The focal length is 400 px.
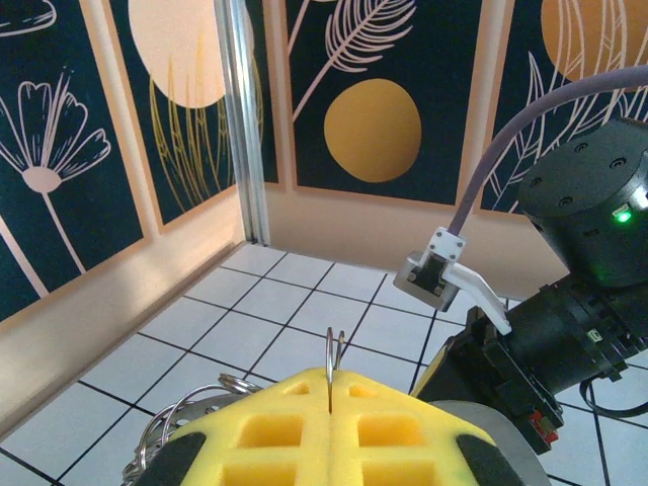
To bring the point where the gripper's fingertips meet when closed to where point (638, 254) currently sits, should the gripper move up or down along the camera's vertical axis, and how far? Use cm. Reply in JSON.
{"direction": "up", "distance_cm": 3.0}

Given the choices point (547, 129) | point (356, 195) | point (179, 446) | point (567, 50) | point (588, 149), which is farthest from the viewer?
point (356, 195)

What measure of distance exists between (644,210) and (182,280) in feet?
2.191

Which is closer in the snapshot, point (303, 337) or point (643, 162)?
point (643, 162)

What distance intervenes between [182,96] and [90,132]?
17.9 cm

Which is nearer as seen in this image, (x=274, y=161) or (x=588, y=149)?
(x=588, y=149)

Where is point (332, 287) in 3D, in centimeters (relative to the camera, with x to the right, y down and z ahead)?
(1.8, 7.1, 68.4)

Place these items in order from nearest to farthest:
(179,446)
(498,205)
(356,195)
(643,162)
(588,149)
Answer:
(179,446), (643,162), (588,149), (498,205), (356,195)

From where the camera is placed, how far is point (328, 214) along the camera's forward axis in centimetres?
81.1

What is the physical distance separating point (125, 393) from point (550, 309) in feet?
1.586

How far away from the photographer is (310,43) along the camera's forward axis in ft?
2.202

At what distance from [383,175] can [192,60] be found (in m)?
0.376

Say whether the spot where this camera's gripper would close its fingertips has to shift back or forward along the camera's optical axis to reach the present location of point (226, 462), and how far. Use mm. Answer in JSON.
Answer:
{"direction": "back", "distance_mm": 35}

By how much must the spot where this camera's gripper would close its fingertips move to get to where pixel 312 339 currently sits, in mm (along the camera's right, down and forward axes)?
(-15, 101, 478)

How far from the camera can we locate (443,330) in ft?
1.907

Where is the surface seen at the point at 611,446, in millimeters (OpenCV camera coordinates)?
(303, 211, 416)

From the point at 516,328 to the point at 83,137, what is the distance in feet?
1.737

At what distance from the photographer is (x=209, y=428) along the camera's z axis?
0.066 m

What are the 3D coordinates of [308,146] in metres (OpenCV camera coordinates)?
(-0.026, -0.188, 0.761)

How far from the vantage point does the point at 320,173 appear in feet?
2.553

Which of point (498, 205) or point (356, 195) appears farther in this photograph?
point (356, 195)

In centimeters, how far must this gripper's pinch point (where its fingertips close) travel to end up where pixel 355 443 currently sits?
3.2

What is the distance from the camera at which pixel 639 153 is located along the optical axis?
17.7 cm

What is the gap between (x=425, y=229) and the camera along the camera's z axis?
29.14 inches

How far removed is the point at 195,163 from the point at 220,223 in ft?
0.455

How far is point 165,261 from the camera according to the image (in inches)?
26.51

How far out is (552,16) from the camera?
52.8 cm
